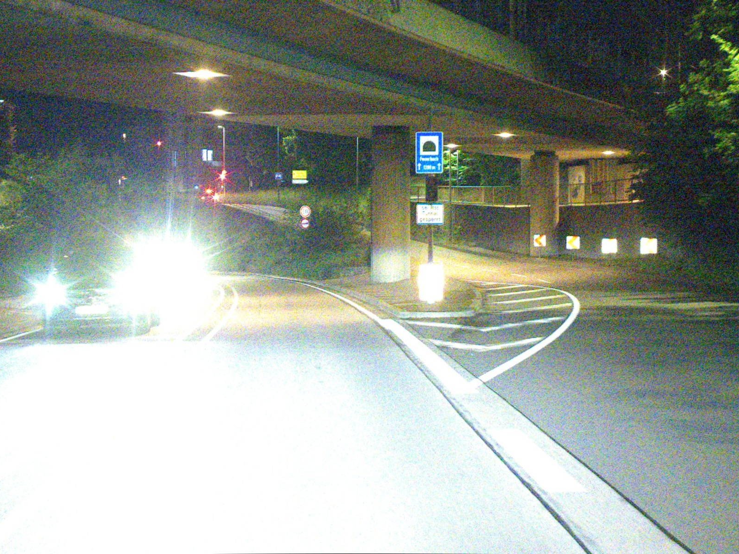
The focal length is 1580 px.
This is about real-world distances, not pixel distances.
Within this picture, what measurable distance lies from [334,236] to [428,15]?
123ft

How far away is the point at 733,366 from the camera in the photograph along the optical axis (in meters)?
18.7

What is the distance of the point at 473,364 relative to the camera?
18945 mm

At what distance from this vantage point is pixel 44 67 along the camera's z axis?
110 ft

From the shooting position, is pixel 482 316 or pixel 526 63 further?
pixel 526 63

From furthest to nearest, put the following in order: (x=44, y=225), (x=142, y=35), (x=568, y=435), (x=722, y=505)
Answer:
(x=44, y=225) > (x=142, y=35) > (x=568, y=435) > (x=722, y=505)

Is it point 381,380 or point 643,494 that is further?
point 381,380

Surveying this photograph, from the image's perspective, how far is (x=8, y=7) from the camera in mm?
23493

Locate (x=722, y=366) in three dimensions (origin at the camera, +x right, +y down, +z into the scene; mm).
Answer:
(4144, 1043, 18683)

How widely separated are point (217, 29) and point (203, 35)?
716mm

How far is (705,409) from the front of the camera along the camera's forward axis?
1415 centimetres

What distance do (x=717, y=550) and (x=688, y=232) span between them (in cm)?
4653

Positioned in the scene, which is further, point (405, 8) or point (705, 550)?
point (405, 8)

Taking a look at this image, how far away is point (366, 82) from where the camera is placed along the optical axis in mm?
39023

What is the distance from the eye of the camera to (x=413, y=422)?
13.4 m

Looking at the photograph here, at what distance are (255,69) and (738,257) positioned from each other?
17911 millimetres

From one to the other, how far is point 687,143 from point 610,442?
3636 cm

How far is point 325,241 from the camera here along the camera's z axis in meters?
74.9

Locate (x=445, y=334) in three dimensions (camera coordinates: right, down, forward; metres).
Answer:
(1.20, 0.90, 25.01)

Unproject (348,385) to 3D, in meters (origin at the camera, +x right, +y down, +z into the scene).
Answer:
(-0.22, 1.14, 16.65)

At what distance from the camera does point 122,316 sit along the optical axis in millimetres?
28701

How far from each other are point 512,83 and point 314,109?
246 inches

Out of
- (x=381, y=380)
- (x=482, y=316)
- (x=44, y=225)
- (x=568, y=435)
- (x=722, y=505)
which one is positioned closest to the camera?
(x=722, y=505)
